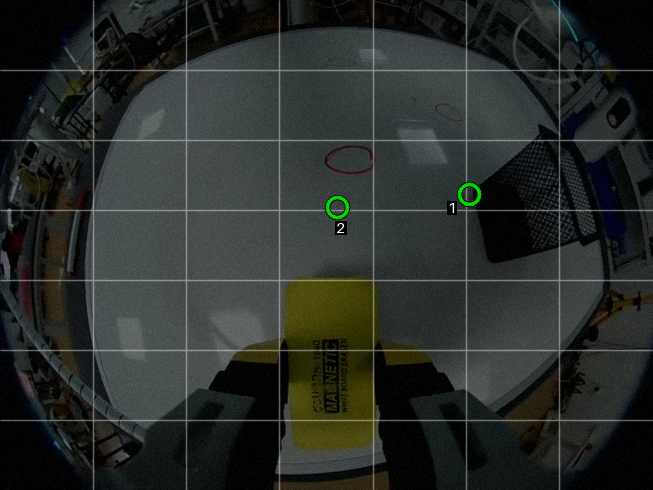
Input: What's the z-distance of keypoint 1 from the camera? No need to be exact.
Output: Its depth is about 165 millimetres.
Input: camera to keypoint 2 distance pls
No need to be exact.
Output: I'd say 159 millimetres.
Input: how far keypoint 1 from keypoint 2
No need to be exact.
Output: ~125 millimetres
